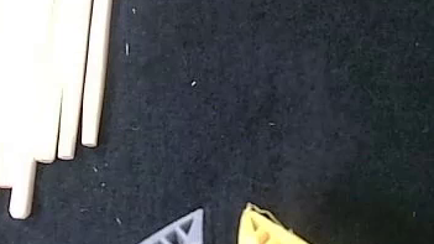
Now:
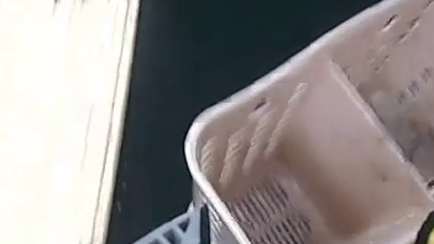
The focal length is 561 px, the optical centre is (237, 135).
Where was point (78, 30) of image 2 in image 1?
out of view
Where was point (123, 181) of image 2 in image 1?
[129, 2]
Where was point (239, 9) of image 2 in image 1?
out of view
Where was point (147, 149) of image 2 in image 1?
out of view
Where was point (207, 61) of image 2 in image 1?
out of view
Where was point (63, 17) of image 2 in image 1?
out of view
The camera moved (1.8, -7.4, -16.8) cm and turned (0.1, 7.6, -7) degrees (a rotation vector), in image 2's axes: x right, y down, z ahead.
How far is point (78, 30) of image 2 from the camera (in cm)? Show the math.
Same point in image 1: out of view, so can't triangulate
Estimated depth ≈ 36.1 cm
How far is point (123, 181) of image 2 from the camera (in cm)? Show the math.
Same point in image 1: (129, 2)
Lens distortion: small
Without the rotation = (129, 2) rotated by (-0.1, -7.6, 7) degrees = (67, -19)
Shift in y = -19 - 181 = -200 px
Pixels from centre = -19 - 135 = -154 px
Depth = (focal length * move down - pixels from centre * move ahead) / shift = (561 * (-7.4) - (-154) * (-16.8)) / (-200) = (-4151.4 - 2587.2) / (-200) = -6738.6 / (-200) = 33.7 cm
